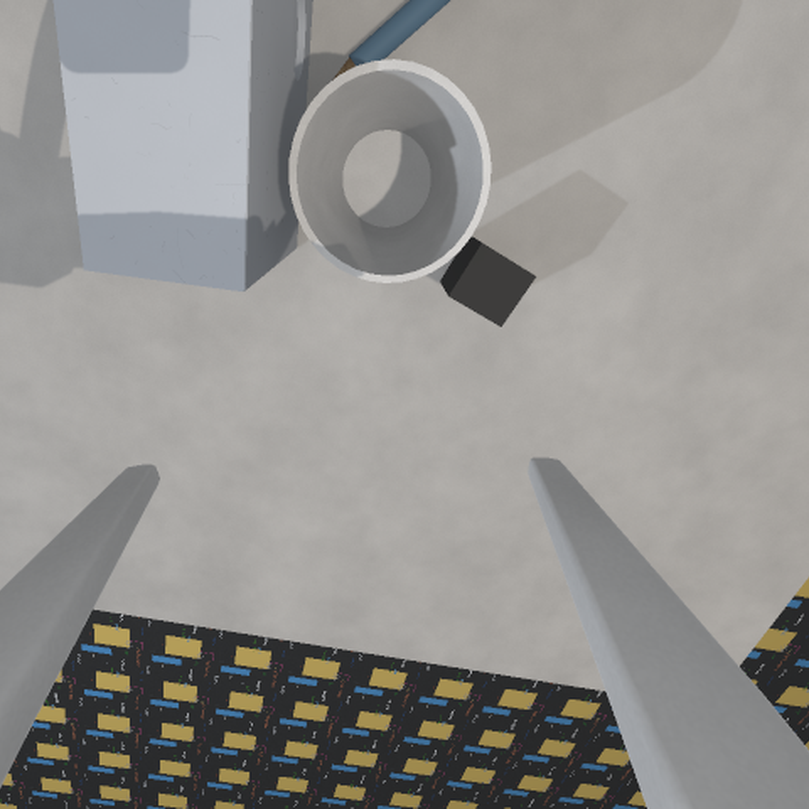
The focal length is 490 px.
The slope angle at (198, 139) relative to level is 0 deg.
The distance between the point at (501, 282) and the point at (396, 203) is 7.5 centimeters.
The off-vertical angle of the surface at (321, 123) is 8 deg.
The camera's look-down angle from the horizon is 65 deg.
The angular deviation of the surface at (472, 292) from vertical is 90 deg.
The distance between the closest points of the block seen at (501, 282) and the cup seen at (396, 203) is 2.3 centimeters.
